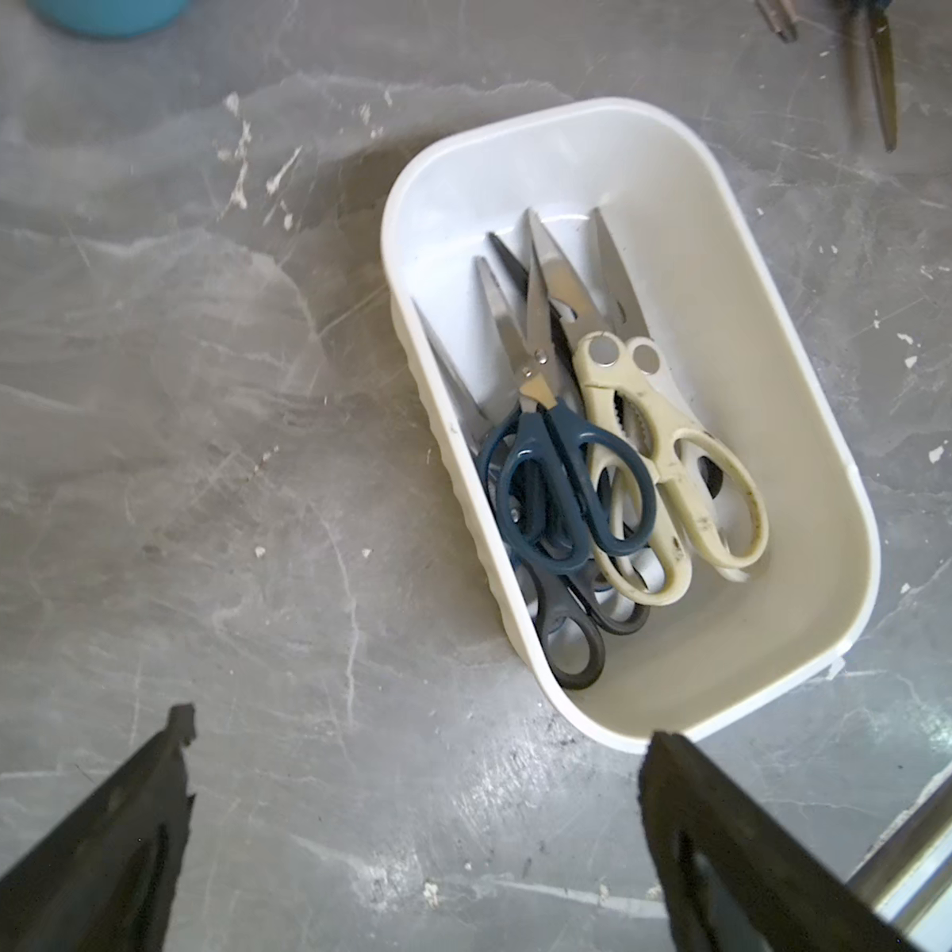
The depth at the white storage box at x=721, y=649 is 237 millimeters.
The segment joining the white storage box at x=721, y=649 and the navy-handled scissors at x=552, y=434 has a length of 117 millimeters.
The physical length of the white storage box at x=721, y=649 comes to roughly 244 millimeters.
